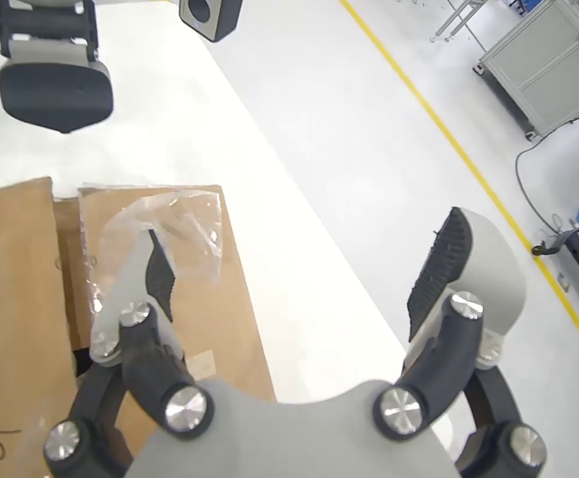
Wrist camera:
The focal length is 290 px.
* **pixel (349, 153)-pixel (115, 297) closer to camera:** pixel (115, 297)
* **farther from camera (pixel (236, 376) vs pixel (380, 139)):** pixel (380, 139)
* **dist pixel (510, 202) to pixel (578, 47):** 4.9ft
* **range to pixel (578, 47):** 6.2ft
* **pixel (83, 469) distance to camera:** 0.2ft
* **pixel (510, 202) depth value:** 6.4ft
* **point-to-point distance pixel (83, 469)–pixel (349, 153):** 5.0ft
